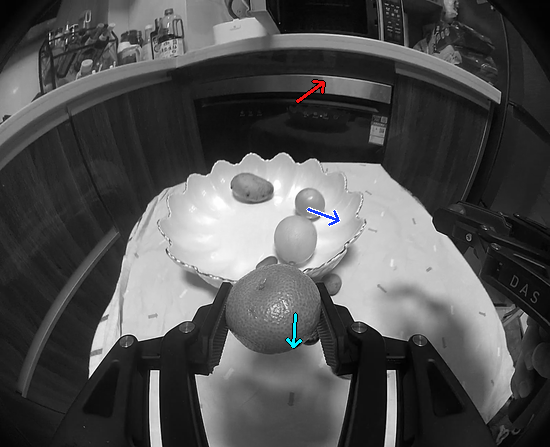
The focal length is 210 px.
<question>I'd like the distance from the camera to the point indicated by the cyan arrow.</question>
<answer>Around 0.083 m.</answer>
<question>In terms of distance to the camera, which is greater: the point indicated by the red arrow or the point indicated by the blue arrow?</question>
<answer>The point indicated by the red arrow is further.</answer>
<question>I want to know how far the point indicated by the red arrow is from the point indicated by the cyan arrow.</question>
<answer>roughly 0.558 m</answer>
